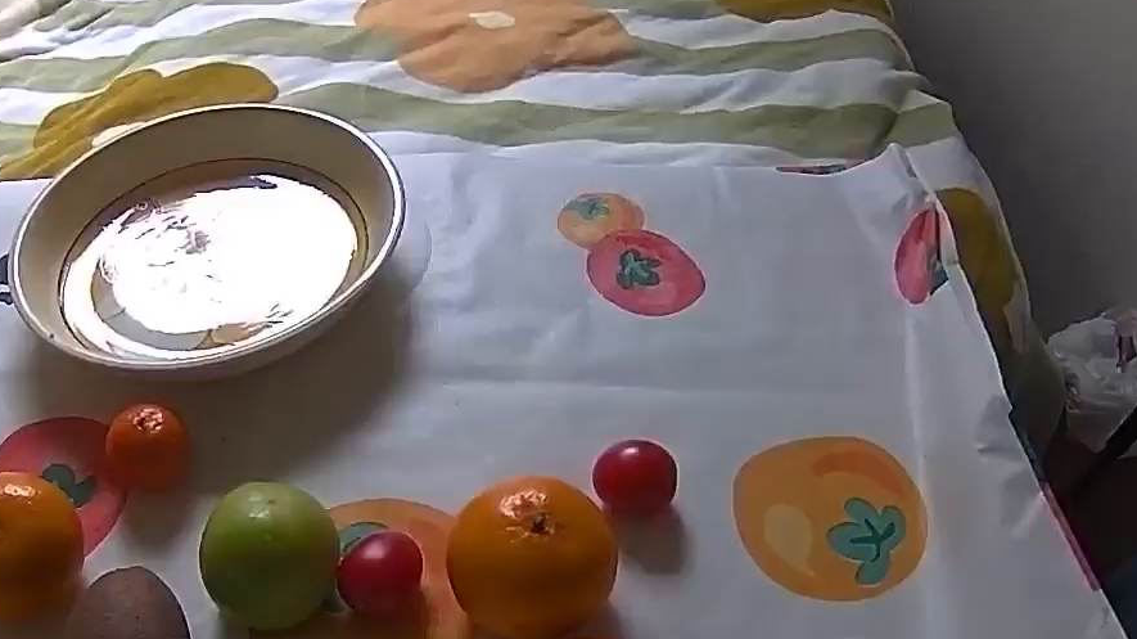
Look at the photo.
More than 10cm wide: is that true of the green fruit at (270, 540)?
No
Given the cherry tomato at (634, 476) and the fruit-print white cloth at (483, 360), return the one farther from the camera. Reply in plain English.
Out of the cherry tomato at (634, 476) and the fruit-print white cloth at (483, 360), the one further from the camera is the fruit-print white cloth.
In this picture, how far from the camera is the kiwi at (126, 610)? Reply in plain English.
The z-distance from the camera to the kiwi at (126, 610) is 32.1cm.
